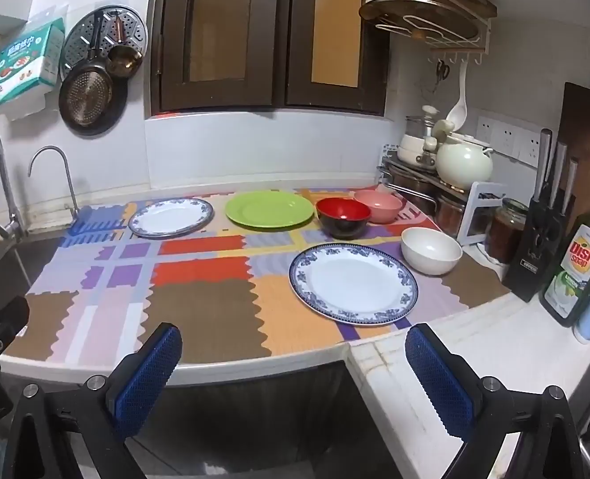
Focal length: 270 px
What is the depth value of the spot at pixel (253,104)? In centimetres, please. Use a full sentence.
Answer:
The distance between the lens and the spot at pixel (253,104) is 66.8 centimetres.
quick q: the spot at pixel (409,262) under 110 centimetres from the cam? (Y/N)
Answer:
Y.
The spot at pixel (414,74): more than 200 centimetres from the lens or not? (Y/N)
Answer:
N.
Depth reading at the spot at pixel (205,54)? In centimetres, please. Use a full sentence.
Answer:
The photo places the spot at pixel (205,54) at a depth of 63.0 centimetres.
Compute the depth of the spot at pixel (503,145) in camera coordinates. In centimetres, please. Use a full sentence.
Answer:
From the look of it, the spot at pixel (503,145) is 56.3 centimetres from the camera.
